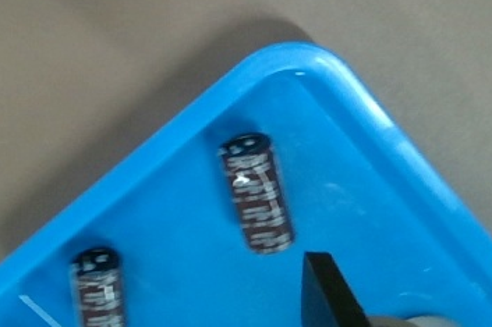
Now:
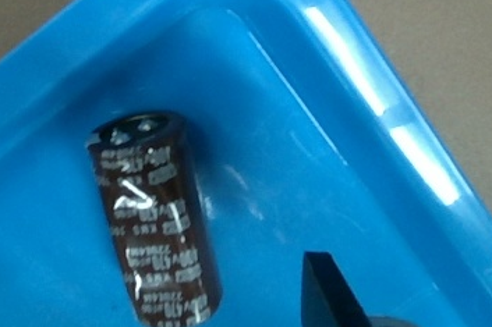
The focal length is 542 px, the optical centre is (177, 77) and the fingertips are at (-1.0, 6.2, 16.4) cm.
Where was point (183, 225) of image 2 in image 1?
[274, 194]
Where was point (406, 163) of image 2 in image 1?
[403, 165]
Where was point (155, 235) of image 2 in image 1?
[258, 201]
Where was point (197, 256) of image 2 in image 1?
[282, 211]
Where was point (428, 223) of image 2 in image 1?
[429, 210]
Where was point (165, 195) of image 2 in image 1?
[263, 179]
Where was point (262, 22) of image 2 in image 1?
[312, 85]
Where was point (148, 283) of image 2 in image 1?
[254, 228]
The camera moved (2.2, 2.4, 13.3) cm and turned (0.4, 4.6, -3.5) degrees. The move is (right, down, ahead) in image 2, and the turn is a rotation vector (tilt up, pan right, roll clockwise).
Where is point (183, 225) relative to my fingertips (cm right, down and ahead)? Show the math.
In image 1: (274, 194)
Lens distortion: small
Corrected for the turn = (274, 194) rotated by (-0.4, -4.6, 3.5) degrees = (222, 201)
Parallax in x = 222 - 183 = 39 px
Pixels from centre = 222 - 177 = 45 px
Depth = (focal length × move right - pixels from centre × move ahead) / parallax = (542 × 2.2 - 45 × 13.3) / 39 = (1192.4 - 598.5) / 39 = 593.9 / 39 = 15.2 cm
Right of the camera = (x - centre x) × depth / focal length = (183 - 177) × 15.2 / 542 = 0.2 cm
Down from the camera = (y - centre y) × depth / focal length = (225 - 77) × 15.2 / 542 = 4.2 cm
From the fingertips = (right, down, depth) - fingertips = (0.2, 4.2, 15.2) - (-1.0, 6.2, 16.4) = (1.2, -2.0, -1.2) cm
If I closed now, would that point be between the fingertips? no
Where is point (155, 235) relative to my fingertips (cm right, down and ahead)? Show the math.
In image 1: (258, 201)
Lens distortion: small
Corrected for the turn = (258, 201) rotated by (-0.4, -4.6, 3.5) degrees = (206, 207)
Parallax in x = 206 - 155 = 51 px
Pixels from centre = 206 - 177 = 29 px
Depth = (focal length × move right - pixels from centre × move ahead) / parallax = (542 × 2.2 - 29 × 13.3) / 51 = (1192.4 - 385.7) / 51 = 806.7 / 51 = 15.8 cm
Right of the camera = (x - centre x) × depth / focal length = (155 - 177) × 15.8 / 542 = -0.6 cm
Down from the camera = (y - centre y) × depth / focal length = (235 - 77) × 15.8 / 542 = 4.6 cm
From the fingertips = (right, down, depth) - fingertips = (-0.6, 4.6, 15.8) - (-1.0, 6.2, 16.4) = (0.4, -1.6, -0.6) cm
If I closed now, would that point be between the fingertips? maybe
